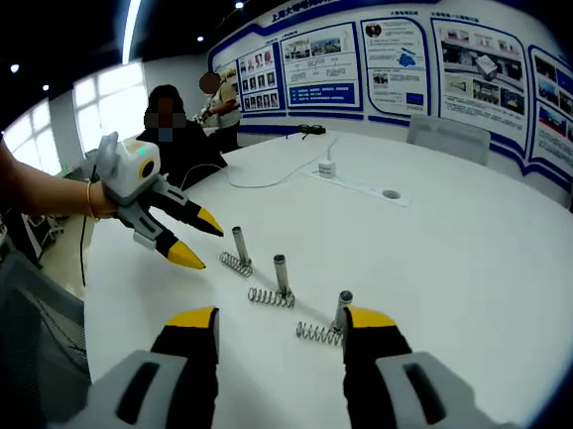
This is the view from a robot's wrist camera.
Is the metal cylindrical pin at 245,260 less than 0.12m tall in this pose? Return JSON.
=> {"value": true}
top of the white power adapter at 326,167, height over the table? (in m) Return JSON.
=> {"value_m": 0.040}
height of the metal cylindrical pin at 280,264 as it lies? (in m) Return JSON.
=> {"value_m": 0.057}
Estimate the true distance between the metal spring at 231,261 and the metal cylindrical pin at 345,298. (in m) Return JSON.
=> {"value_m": 0.175}
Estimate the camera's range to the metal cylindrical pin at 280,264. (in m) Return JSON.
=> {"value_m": 0.196}
